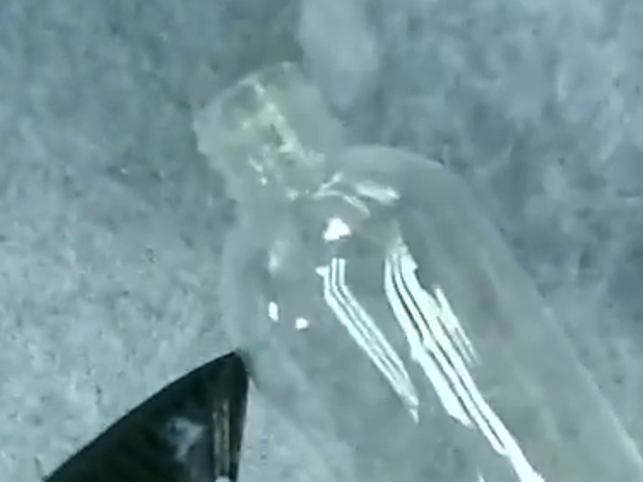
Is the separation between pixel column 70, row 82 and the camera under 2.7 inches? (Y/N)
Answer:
N
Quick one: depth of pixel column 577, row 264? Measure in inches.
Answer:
4.9 inches
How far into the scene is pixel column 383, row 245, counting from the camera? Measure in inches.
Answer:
4.9 inches
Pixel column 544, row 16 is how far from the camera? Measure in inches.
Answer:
4.6 inches
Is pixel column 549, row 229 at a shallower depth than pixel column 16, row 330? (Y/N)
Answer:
Y
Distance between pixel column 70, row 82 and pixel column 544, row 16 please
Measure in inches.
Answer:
3.3 inches
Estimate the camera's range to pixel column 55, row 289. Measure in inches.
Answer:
6.0 inches
